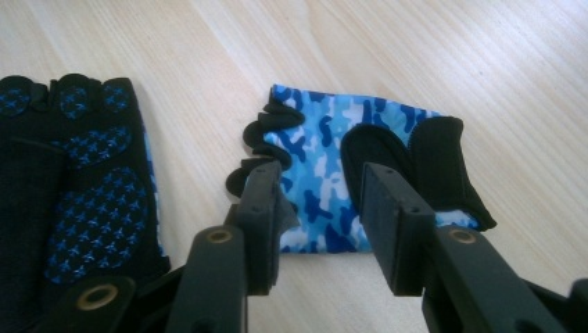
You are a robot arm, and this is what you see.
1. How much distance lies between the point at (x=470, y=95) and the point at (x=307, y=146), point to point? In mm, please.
Around 116 millimetres
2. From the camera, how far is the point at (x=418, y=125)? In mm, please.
Around 169 millimetres
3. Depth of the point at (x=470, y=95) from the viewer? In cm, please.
Around 19.0 centimetres
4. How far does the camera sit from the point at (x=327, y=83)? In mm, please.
Around 181 millimetres
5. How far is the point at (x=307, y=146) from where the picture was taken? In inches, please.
Around 6.2 inches
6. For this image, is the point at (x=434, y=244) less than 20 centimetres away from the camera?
Yes
